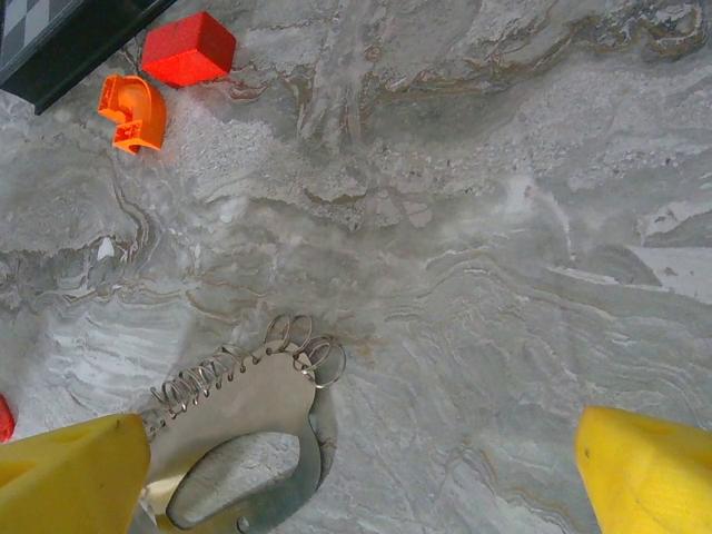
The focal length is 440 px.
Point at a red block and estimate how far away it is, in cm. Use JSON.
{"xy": [189, 50], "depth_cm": 28.1}
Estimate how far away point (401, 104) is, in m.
0.228
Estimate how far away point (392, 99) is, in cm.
23.1
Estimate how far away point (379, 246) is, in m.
0.217
